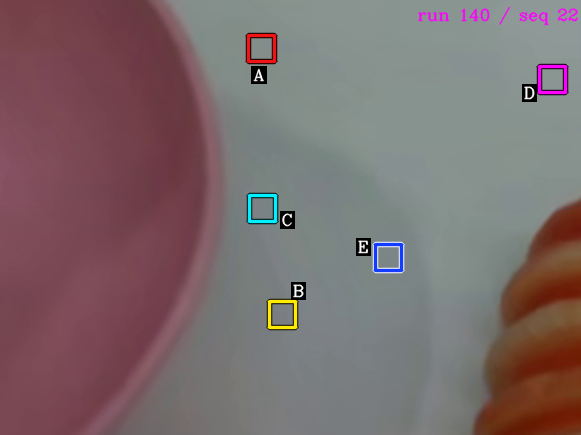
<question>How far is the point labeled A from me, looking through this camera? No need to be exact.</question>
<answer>About 40cm</answer>
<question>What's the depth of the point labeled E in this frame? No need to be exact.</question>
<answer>About 34cm</answer>
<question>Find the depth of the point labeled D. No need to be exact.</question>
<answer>About 37cm</answer>
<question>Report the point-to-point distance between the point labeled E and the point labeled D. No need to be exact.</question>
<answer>About 8cm</answer>
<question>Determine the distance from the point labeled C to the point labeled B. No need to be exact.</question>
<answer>About 4cm</answer>
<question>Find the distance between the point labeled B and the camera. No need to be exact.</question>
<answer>About 34cm</answer>
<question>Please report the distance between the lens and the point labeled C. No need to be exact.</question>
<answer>About 36cm</answer>
